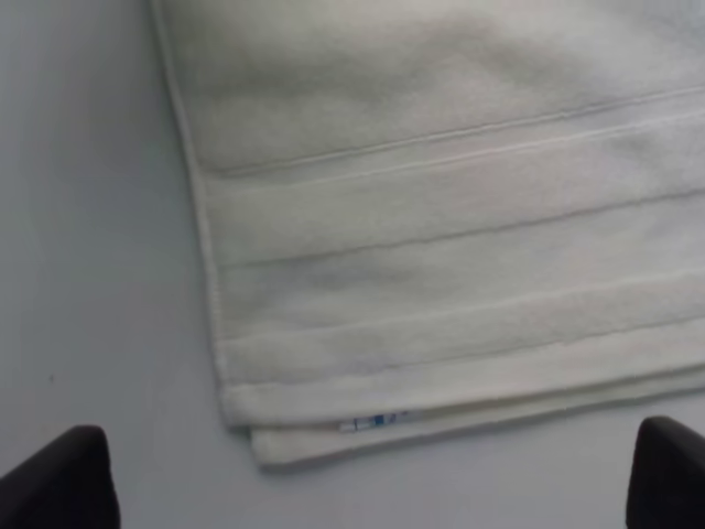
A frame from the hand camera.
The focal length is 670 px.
Could you work out how far sideways the hand must move to line up with the small edge tag at (375, 419)? Reply in plain English. That's 0.4 in to the right.
how far forward must the claw go to be level with the small edge tag at (375, 419)
Reply in plain English. Roughly 4.7 in.
